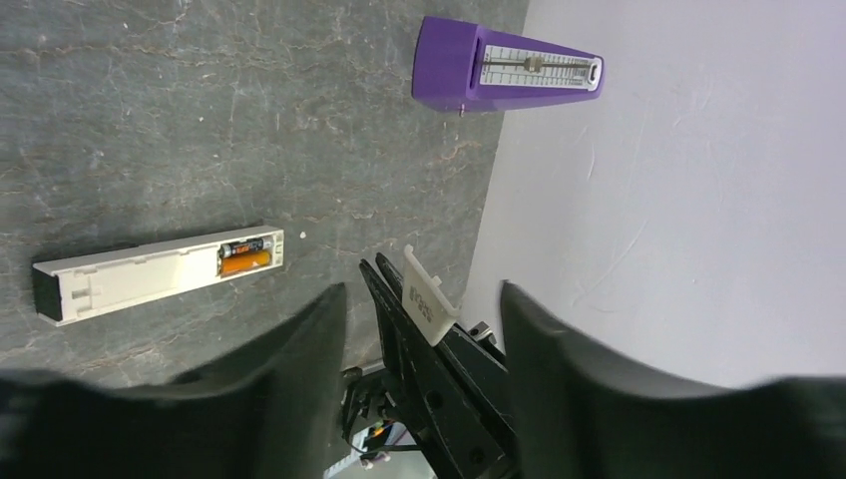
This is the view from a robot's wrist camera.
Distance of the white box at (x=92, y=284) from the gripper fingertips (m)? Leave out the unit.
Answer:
0.187
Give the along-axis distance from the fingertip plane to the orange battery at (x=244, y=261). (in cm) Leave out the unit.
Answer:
10.6
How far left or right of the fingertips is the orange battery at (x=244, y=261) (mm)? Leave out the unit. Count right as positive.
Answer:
-130
